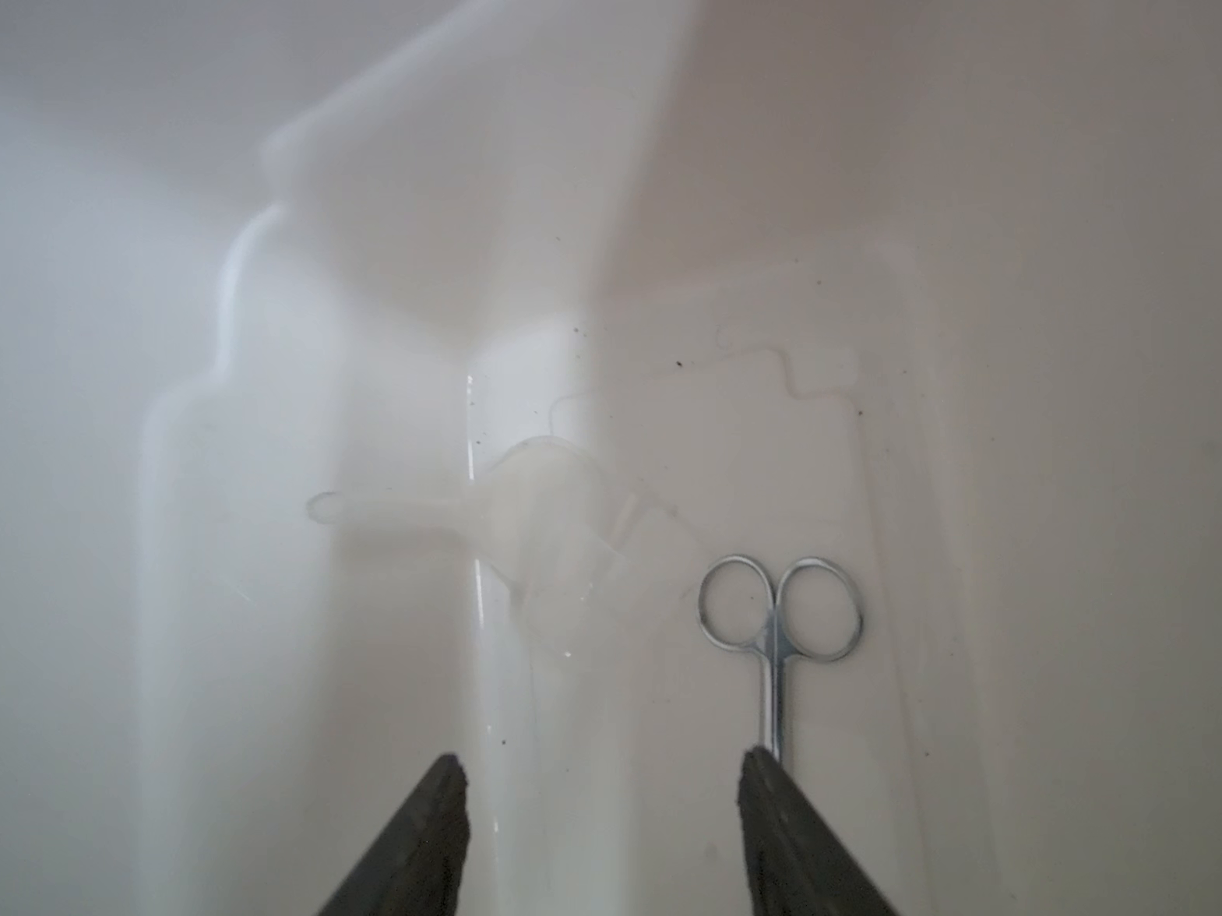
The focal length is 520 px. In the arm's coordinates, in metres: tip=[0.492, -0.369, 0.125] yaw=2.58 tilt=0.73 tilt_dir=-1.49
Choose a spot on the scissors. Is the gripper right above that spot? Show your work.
Scissors: at (774, 644)
Spot straight below the gripper: (733, 664)
Offset right in the image ≈ 0.014 m
Offset up in the image ≈ 0.008 m
Image right, in the arm's axes = (cos(yaw), sin(yaw)) = (cos(2.58), sin(2.58)) = (-0.846, 0.533)
Image up, in the arm's axes = (-sin(yaw), cos(yaw)) = (-0.533, -0.846)
Move = offset right × image right + offset up × image up = 0.014 × (-0.846, 0.533) + 0.008 × (-0.533, -0.846) = (-0.016, 0.001) m
Target = tip + move = (0.492, -0.369) + (-0.016, 0.001) = (0.476, -0.368) m
Length of the move = √((-0.016)² + 0.001²) = 0.016 m
Lined up (within 0.02 m)? 0.016 < 0.02, so yes
